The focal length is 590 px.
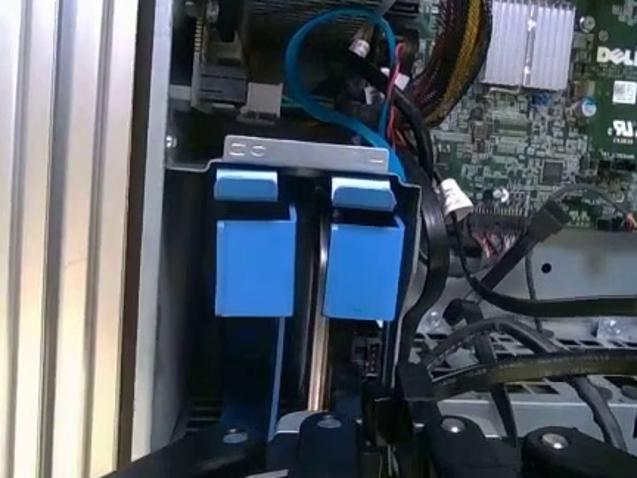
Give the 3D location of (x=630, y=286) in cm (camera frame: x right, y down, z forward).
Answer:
(17.9, 2.7, 33.1)

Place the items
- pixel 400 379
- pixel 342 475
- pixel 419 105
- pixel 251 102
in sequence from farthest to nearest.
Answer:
pixel 419 105 > pixel 251 102 > pixel 400 379 > pixel 342 475

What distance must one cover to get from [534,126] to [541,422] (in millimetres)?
147

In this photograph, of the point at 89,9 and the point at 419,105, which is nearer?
the point at 419,105

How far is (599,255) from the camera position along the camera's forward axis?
325mm

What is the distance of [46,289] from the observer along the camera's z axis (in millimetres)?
302

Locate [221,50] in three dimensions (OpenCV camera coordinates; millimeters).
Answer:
(-30, -58, 176)

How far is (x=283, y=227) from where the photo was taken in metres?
0.156

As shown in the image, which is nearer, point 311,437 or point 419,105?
point 311,437

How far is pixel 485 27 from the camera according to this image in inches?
8.49

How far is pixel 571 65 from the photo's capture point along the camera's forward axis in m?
0.293

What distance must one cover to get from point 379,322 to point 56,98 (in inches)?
8.46

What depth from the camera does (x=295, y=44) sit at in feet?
0.685

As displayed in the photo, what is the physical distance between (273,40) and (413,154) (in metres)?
0.069

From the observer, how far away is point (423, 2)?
0.273m

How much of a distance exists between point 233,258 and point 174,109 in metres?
0.045

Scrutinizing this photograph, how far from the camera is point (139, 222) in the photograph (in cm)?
14.3
